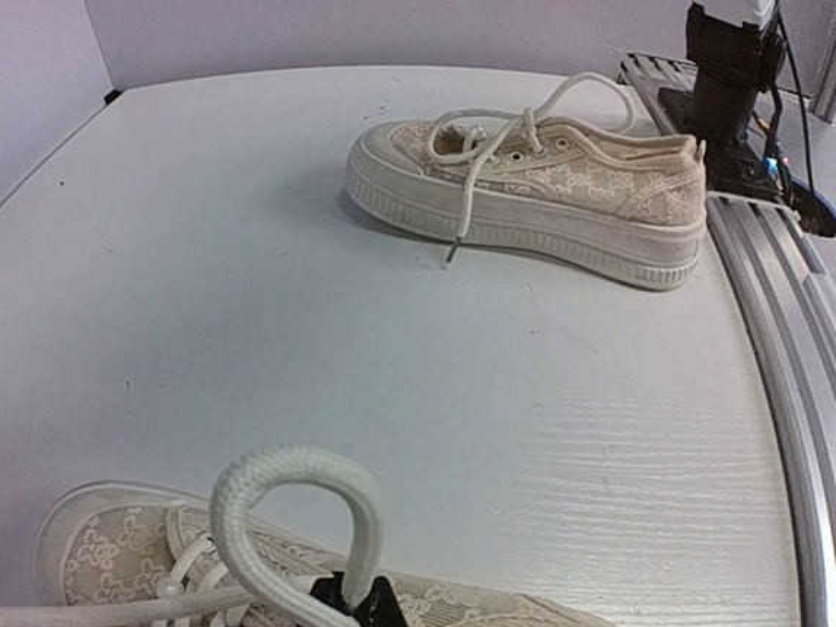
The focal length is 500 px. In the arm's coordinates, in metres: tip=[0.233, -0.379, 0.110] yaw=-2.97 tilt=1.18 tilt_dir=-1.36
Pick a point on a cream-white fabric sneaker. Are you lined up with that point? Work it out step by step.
Cream-white fabric sneaker: pixel (117, 543)
Spot straight below the gripper: (358, 592)
Error right in the image ~ -0.101 m
Error up in the image ~ 0.029 m
Image right, in the arm's axes = (cos(yaw), sin(yaw)) = (cos(-2.97), sin(-2.97)) = (-0.985, -0.171)
Image up, in the arm's axes = (-sin(yaw), cos(yaw)) = (0.171, -0.985)
Move = error right * image right + error up * image up = -0.101 * (-0.985, -0.171) + 0.029 * (0.171, -0.985) = (0.104, -0.011) m
Goal = tip + move = (0.233, -0.379) + (0.104, -0.011) = (0.337, -0.390) m
Length of the move = sqrt(0.104**2 + (-0.011)**2) = 0.105 m
Lined up (within 0.02 m)? 0.105 >= 0.02, so no
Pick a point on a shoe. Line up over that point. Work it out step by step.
Shoe: pixel (562, 188)
Spot straight below the gripper: (358, 592)
Error right in the image ~ 0.116 m
Error up in the image ~ 0.219 m
Image right, in the arm's axes = (cos(yaw), sin(yaw)) = (cos(-2.97), sin(-2.97)) = (-0.985, -0.171)
Image up, in the arm's axes = (-sin(yaw), cos(yaw)) = (0.171, -0.985)
Move = error right * image right + error up * image up = 0.116 * (-0.985, -0.171) + 0.219 * (0.171, -0.985) = (-0.077, -0.236) m
Goal = tip + move = (0.233, -0.379) + (-0.077, -0.236) = (0.156, -0.615) m
Length of the move = sqrt((-0.077)**2 + (-0.236)**2) = 0.248 m
Already lined up (within 0.02 m)? 0.248 >= 0.02, so no
